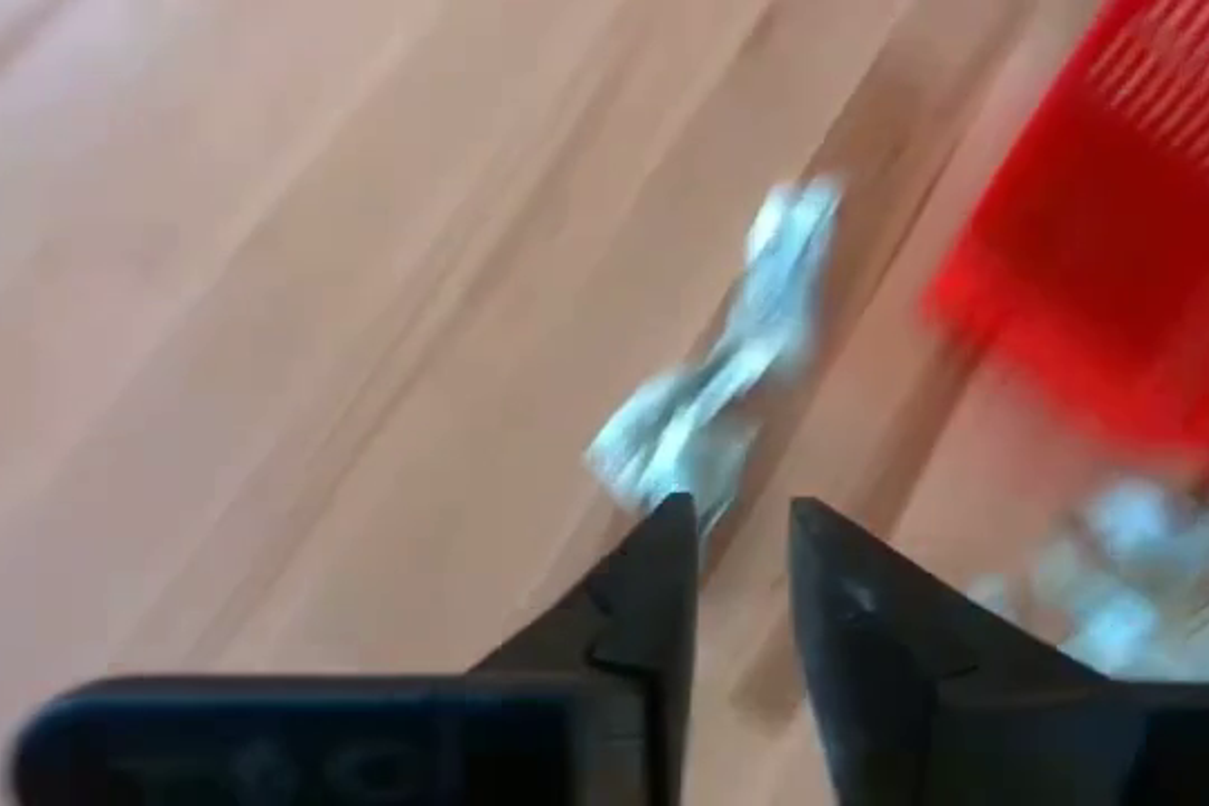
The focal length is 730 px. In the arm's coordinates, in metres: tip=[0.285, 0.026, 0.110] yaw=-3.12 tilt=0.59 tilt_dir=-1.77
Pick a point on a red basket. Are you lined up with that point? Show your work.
Red basket: at (1160, 267)
Spot straight below the gripper: (669, 556)
Offset right in the image: about 0.172 m
Offset up in the image: about 0.098 m
Image right, in the arm's axes = (cos(yaw), sin(yaw)) = (cos(-3.12), sin(-3.12)) = (-1.000, -0.022)
Image up, in the arm's axes = (-sin(yaw), cos(yaw)) = (0.022, -1.000)
Move = offset right * image right + offset up * image up = 0.172 * (-1.000, -0.022) + 0.098 * (0.022, -1.000) = (-0.170, -0.102) m
New position = tip + move = (0.285, 0.026) + (-0.170, -0.102) = (0.115, -0.076) m
Distance to move = sqrt((-0.170)^2 + (-0.102)^2) = 0.198 m
Lined up (within 0.02 m)? 0.198 >= 0.02, so no
